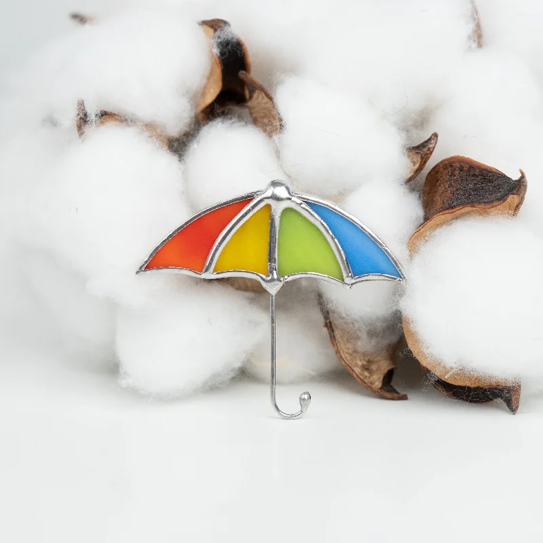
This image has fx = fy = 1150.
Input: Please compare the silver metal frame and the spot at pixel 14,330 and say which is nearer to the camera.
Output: the silver metal frame
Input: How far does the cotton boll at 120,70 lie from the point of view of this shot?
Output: 27.9 cm
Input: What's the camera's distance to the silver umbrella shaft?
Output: 26.7 cm
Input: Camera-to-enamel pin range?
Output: 26.4 cm
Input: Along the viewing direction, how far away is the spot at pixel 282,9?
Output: 29.0 cm
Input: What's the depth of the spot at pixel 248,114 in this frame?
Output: 29.3 cm
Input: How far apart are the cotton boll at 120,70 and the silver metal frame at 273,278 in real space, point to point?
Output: 6.4 cm
